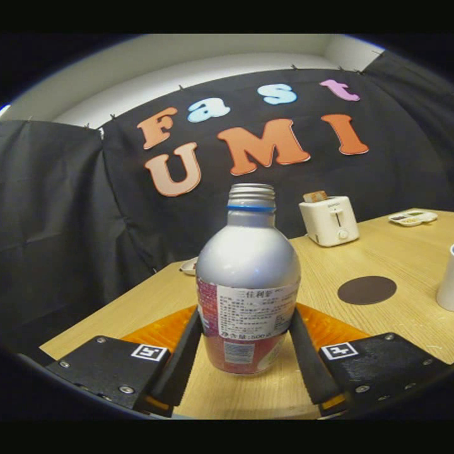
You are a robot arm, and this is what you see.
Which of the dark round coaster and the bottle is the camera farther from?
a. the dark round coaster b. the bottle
a. the dark round coaster
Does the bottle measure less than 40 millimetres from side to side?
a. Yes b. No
b. No
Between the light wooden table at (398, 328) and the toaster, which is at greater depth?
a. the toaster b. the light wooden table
a. the toaster
